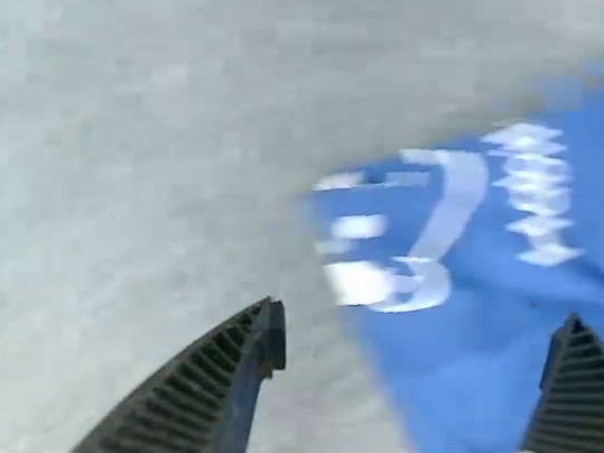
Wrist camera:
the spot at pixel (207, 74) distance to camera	8.8 inches
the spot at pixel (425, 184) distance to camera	8.9 inches
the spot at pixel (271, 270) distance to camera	9.5 inches
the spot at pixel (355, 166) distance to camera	9.0 inches
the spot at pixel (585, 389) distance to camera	3.6 inches
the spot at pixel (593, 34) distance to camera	8.4 inches
